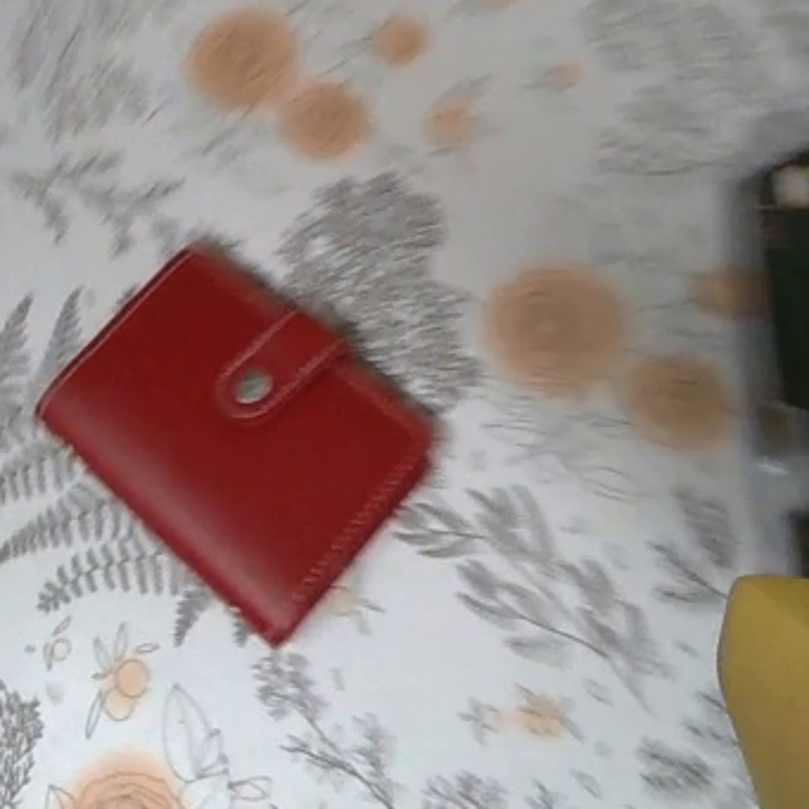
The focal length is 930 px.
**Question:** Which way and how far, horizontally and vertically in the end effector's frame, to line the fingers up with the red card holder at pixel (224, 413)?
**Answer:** 1.3 inches to the left / 3.3 inches down.

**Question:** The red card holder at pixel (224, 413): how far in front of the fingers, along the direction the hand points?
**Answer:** 6.5 inches.

